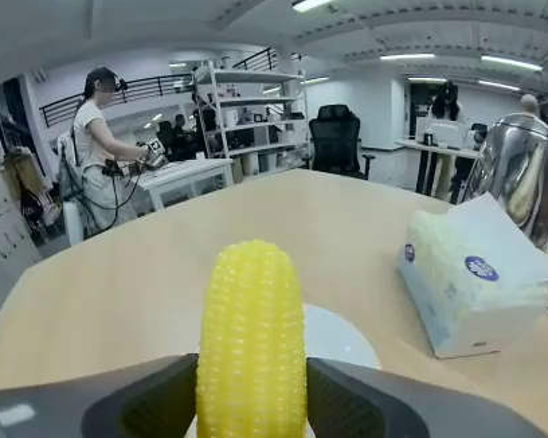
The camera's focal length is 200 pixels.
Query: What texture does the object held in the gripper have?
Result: It has a bumpy surface with rows of kernels.
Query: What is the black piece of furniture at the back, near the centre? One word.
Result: Chair
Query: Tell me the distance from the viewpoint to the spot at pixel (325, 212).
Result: around 16.2 inches
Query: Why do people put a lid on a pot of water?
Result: A lid traps heat, so the water boils faster.
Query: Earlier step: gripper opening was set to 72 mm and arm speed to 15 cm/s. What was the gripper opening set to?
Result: The gripper opening was set to 72 mm.
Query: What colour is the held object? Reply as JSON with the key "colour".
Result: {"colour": "yellow"}
